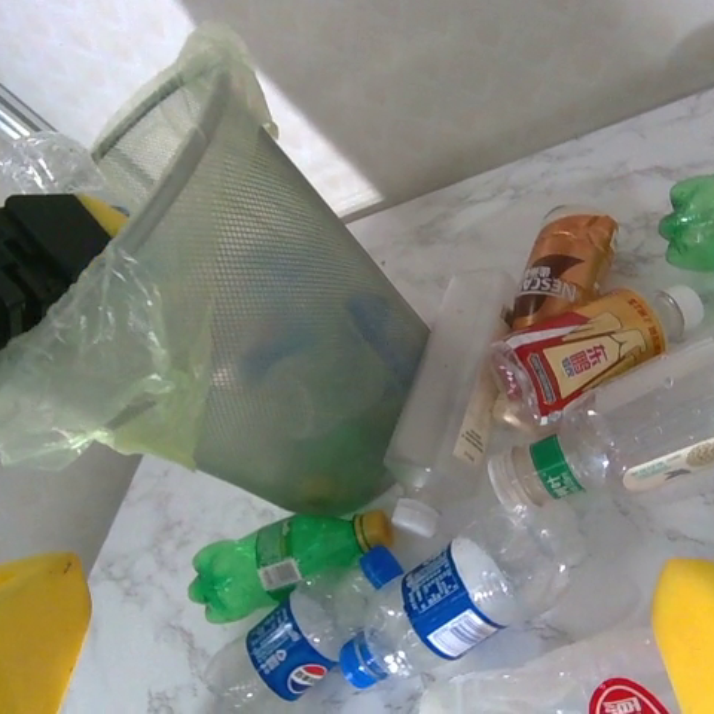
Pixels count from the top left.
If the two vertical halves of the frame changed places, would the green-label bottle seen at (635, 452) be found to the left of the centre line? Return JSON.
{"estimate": "yes"}
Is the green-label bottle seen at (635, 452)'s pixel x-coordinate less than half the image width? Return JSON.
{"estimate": "no"}
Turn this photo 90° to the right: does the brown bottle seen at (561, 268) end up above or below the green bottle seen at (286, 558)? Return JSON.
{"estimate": "below"}
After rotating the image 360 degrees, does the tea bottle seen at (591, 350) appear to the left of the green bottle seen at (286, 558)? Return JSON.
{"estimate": "no"}
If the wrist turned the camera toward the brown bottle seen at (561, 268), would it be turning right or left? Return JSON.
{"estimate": "right"}
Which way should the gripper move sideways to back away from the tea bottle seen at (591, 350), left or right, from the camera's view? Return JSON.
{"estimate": "left"}
